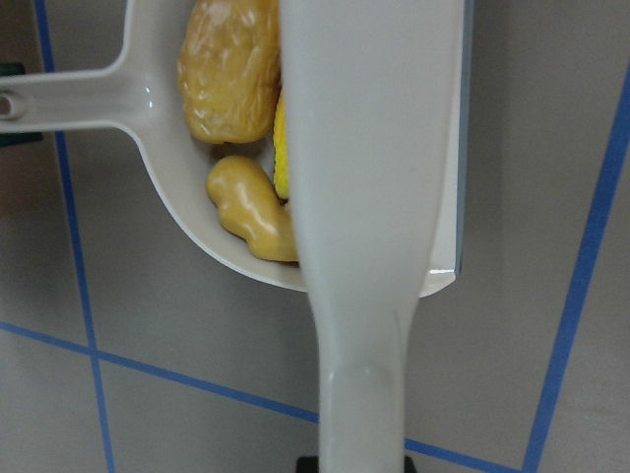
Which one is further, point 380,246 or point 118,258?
point 118,258

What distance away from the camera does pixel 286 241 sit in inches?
10.47

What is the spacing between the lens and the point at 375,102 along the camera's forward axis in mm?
98

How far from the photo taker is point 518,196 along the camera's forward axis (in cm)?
26.9

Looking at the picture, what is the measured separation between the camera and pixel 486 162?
0.27 m

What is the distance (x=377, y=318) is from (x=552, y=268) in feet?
0.69

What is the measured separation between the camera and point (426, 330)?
317mm

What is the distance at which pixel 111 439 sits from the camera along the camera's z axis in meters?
0.49

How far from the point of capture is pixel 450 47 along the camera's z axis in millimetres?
102

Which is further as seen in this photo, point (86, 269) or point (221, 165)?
point (86, 269)

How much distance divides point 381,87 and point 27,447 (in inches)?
25.99

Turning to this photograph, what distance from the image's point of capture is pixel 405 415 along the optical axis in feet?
1.13

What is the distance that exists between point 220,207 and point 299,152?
0.18 meters

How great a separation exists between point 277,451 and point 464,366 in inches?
7.56

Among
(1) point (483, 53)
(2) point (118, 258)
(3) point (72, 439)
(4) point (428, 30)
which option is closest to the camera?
(4) point (428, 30)

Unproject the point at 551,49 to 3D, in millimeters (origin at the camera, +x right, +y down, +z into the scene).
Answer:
(124, -98, 240)

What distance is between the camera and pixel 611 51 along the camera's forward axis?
23.1 centimetres

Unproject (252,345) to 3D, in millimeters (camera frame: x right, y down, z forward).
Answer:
(-53, 91, 375)

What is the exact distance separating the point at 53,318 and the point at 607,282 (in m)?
0.48

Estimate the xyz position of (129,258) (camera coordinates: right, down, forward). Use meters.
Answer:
(-0.161, 0.020, 0.393)

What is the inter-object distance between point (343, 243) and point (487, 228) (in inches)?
7.97

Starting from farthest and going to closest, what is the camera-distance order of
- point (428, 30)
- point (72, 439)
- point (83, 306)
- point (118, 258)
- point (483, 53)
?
point (72, 439) > point (83, 306) > point (118, 258) > point (483, 53) > point (428, 30)

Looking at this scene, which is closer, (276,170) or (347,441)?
(347,441)
